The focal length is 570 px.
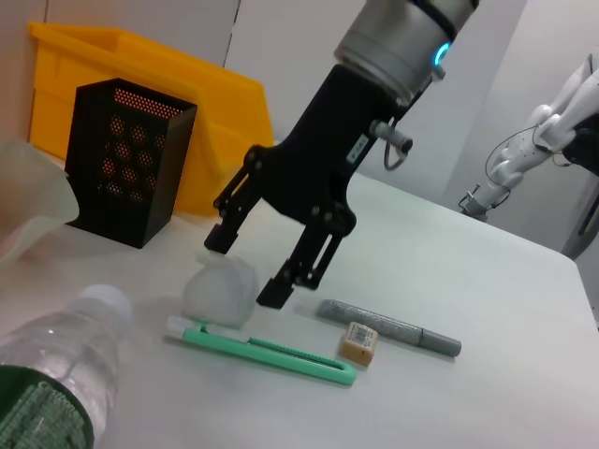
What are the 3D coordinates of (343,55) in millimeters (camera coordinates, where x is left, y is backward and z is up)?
(-30, -342, 102)

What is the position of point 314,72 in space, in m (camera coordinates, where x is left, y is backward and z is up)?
(-0.032, -0.890, 0.241)

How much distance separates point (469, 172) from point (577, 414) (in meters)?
2.204

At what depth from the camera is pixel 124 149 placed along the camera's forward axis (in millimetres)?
427

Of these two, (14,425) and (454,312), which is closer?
(14,425)

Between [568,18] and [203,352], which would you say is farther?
[568,18]

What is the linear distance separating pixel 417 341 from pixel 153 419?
22.8cm

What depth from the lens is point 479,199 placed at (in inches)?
84.42

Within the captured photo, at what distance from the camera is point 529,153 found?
1.957m

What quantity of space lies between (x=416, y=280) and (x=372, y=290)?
0.076 metres

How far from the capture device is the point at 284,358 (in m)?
0.366

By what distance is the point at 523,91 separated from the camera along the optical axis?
7.824 feet

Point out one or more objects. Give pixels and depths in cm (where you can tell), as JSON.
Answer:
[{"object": "white paper ball", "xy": [221, 289]}, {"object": "trash can", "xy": [140, 75], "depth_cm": 49.9}, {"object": "black mesh pen holder", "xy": [126, 159]}]

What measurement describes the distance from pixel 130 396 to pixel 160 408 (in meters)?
0.017

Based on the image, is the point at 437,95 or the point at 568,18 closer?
the point at 437,95

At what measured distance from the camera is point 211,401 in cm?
32.3

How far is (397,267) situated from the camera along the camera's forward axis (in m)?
0.586

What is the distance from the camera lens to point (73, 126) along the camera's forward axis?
423mm
